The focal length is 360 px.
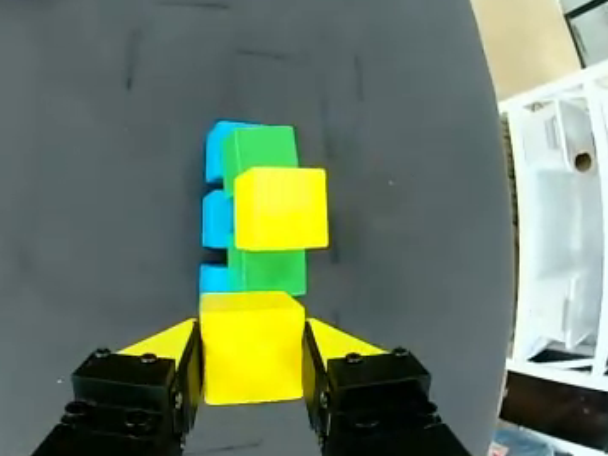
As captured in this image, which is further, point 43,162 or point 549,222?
point 549,222

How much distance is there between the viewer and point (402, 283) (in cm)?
26.1

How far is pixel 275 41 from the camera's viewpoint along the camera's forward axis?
225 millimetres

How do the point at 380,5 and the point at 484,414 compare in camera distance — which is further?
the point at 484,414

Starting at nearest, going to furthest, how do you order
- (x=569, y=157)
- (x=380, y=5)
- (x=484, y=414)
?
(x=380, y=5) < (x=484, y=414) < (x=569, y=157)

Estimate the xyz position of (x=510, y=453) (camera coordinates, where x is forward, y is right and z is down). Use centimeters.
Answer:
(123.4, 98.9, 107.2)

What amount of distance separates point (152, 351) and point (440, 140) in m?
0.27

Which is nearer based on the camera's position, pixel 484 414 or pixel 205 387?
pixel 205 387

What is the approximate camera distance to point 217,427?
20.2 centimetres

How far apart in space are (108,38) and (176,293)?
6.52 inches

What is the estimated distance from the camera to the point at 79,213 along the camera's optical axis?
6.84 inches

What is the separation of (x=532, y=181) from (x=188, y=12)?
148.7 cm

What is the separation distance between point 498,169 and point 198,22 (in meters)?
0.30

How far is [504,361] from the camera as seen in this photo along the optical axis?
1.048ft

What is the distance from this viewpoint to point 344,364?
0.08 metres

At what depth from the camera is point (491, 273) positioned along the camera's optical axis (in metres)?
0.31

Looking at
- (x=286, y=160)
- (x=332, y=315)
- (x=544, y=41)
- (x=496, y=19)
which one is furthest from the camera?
(x=544, y=41)

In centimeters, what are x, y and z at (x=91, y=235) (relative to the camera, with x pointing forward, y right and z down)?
(17.7, -11.8, 0.7)

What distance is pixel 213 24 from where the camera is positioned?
207mm

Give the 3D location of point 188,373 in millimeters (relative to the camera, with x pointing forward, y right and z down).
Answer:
(84, -29, 38)

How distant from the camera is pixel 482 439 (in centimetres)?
31.1

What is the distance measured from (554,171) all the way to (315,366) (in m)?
1.54

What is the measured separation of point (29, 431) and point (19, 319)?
0.08 metres
